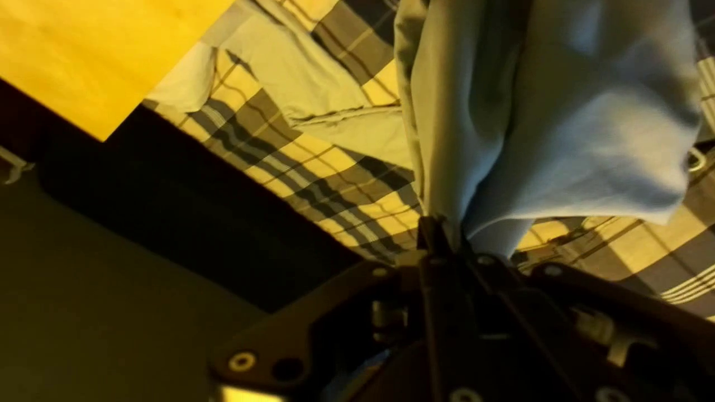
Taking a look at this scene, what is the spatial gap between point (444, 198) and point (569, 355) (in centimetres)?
8.6

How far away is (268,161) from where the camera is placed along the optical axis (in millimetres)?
1335

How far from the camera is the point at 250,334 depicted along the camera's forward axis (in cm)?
9.3

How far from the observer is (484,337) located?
0.311 ft

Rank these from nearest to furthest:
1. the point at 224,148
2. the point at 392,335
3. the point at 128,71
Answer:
the point at 392,335, the point at 128,71, the point at 224,148

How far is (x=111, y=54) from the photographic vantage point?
44.3 centimetres

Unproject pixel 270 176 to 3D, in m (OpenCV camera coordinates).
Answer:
(-0.312, -0.090, 1.412)

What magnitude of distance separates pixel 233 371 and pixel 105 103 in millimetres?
532

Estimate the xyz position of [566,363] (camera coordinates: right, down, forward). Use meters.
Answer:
(0.039, 0.030, 0.077)

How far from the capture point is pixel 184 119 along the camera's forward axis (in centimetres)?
129.5

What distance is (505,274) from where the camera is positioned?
12.1 centimetres

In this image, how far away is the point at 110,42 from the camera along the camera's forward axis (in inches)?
16.94

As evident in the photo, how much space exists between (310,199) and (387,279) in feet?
4.45

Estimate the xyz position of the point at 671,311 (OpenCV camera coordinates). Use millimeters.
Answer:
(77, 27, 102)

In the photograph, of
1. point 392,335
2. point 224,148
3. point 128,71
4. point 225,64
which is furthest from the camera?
point 224,148

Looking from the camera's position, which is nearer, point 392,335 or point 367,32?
point 392,335

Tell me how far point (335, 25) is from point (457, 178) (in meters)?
0.73

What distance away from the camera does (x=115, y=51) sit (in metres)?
0.44

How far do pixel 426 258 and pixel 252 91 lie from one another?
103.4cm

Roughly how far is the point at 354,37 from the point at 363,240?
3.035 ft

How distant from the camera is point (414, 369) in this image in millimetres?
86

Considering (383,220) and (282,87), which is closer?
(282,87)

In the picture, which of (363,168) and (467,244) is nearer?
(467,244)
